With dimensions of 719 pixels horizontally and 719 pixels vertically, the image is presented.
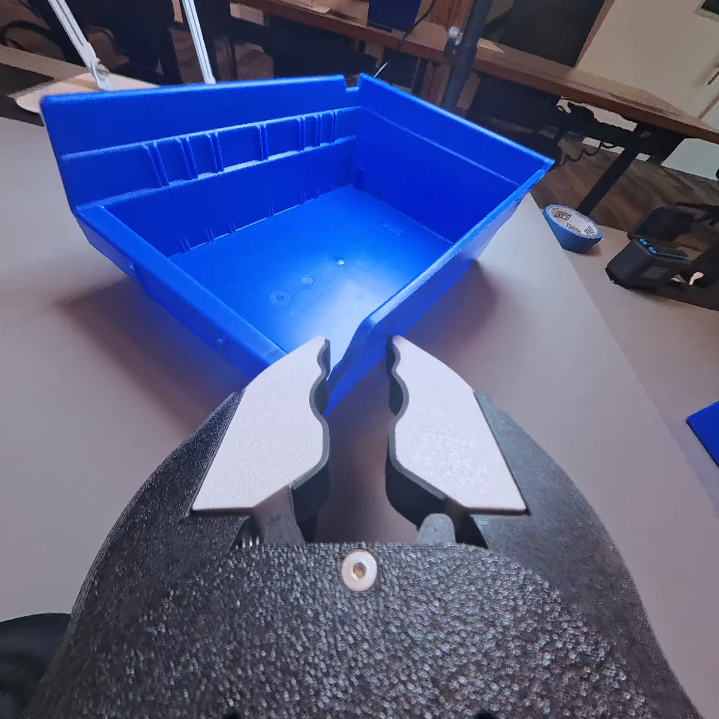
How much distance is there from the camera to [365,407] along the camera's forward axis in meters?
0.20

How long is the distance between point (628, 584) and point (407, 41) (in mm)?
1650

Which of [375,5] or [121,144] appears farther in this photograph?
[375,5]

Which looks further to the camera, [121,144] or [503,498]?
[121,144]

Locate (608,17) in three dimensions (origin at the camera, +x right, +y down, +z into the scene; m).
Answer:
(2.441, -3.351, 2.955)

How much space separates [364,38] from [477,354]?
1502 millimetres

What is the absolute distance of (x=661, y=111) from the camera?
1343 millimetres

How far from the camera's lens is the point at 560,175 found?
2794 millimetres

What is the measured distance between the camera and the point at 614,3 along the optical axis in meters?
2.88

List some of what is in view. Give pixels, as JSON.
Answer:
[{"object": "blue tape roll", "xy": [573, 227]}]

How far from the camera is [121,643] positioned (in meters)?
0.04

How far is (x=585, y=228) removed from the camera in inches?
19.72

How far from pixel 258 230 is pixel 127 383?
17.9 cm

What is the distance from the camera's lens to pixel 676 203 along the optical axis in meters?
2.88

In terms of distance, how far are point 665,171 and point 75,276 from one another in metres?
5.76

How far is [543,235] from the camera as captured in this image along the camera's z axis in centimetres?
40.7

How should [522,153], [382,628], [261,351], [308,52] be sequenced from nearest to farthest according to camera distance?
[382,628] → [261,351] → [522,153] → [308,52]

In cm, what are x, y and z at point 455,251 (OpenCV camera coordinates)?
(4.8, -5.4, 14.9)
